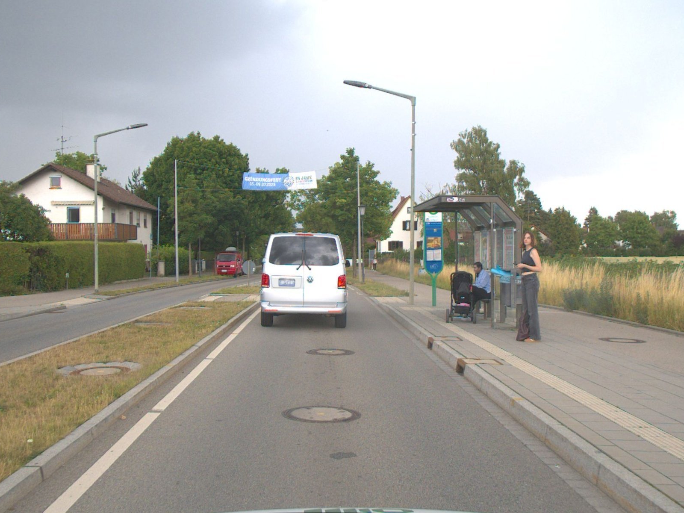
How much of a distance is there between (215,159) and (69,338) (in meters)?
54.7

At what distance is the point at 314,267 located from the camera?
13920 millimetres

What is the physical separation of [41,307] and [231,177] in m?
47.3

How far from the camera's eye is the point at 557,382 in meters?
7.79

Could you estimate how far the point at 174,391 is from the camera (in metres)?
7.57

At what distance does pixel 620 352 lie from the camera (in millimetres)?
10334

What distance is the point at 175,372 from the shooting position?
8634 millimetres

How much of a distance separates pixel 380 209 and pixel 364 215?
1107 centimetres

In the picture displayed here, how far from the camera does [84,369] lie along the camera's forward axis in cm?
896

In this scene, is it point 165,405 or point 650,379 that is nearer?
point 165,405

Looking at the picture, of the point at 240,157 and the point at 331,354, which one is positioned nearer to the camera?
the point at 331,354

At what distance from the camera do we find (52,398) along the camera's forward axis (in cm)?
697

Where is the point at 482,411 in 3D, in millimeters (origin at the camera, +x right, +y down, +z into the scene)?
(1409, 1484, 6973)

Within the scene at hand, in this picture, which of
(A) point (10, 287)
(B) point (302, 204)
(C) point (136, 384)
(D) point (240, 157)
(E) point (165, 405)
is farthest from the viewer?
(D) point (240, 157)

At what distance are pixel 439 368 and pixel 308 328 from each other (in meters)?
5.24

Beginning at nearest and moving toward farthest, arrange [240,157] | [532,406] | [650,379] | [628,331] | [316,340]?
[532,406]
[650,379]
[316,340]
[628,331]
[240,157]

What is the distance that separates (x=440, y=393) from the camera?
7.97m

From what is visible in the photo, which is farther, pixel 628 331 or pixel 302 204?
pixel 302 204

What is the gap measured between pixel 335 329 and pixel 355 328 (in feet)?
1.81

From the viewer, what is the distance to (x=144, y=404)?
274 inches

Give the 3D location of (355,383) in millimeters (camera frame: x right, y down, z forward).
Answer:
(158, 1477, 8441)

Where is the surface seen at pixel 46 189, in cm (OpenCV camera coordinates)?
(-2335, -507, 5390)

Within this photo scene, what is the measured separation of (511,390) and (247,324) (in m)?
8.69
